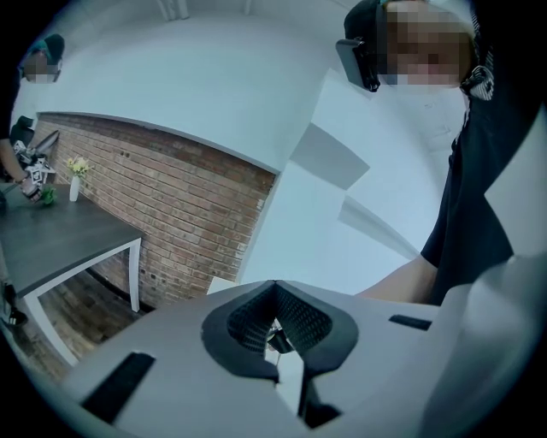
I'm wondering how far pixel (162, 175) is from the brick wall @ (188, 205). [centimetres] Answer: Approx. 26.0 centimetres
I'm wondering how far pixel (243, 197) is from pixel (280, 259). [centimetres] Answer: Approx. 42.7 centimetres
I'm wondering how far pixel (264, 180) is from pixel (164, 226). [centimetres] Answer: Approx. 69.9 centimetres
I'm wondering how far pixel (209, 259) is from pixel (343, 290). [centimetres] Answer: Approx. 116.9 centimetres
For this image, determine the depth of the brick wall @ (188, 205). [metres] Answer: Approx. 0.695 metres
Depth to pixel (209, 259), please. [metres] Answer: Approx. 0.762 metres
